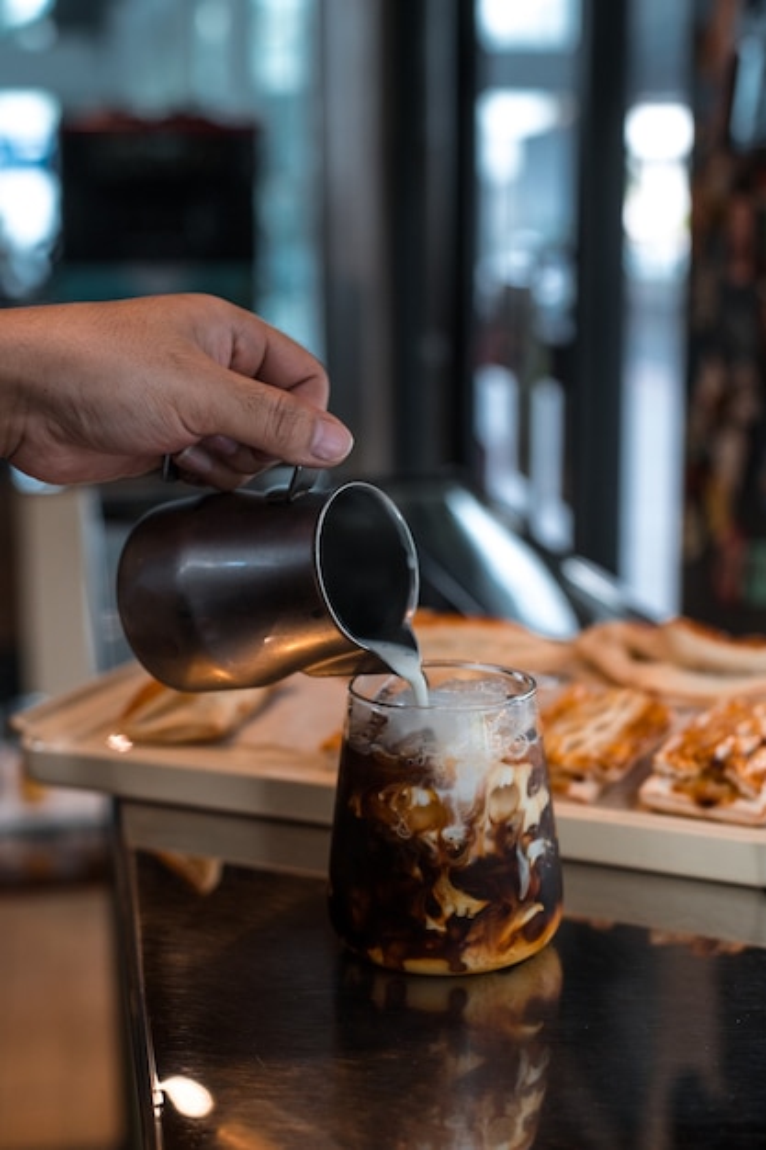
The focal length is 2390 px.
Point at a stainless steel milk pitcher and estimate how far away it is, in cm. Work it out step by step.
Position in the image: (269, 585)
Edges: (118, 603), (416, 566)
Size in the image = √((416 − 118)² + (603 − 566)²) = 300 px
True size ≈ 11.1 cm
Distance = focal length × true size ÷ size in the image = 2390 × 11.1 ÷ 300 = 88.4 cm
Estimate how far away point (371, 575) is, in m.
0.913
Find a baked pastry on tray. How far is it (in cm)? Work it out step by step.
Position in the image: (188, 713)
Edges: (118, 721), (267, 702)
Size in the image = √((267 − 118)² + (721 − 702)²) = 150 px
True size ≈ 6.4 cm
Distance = focal length × true size ÷ size in the image = 2390 × 6.4 ÷ 150 = 102.0 cm
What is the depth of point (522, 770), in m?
0.828
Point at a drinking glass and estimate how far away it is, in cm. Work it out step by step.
Position in the image: (443, 823)
Edges: (443, 665), (447, 970)
Size in the image = √((447 − 443)² + (970 − 665)²) = 305 px
True size ≈ 10.5 cm
Distance = focal length × true size ÷ size in the image = 2390 × 10.5 ÷ 305 = 82.3 cm
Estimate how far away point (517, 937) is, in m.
0.828
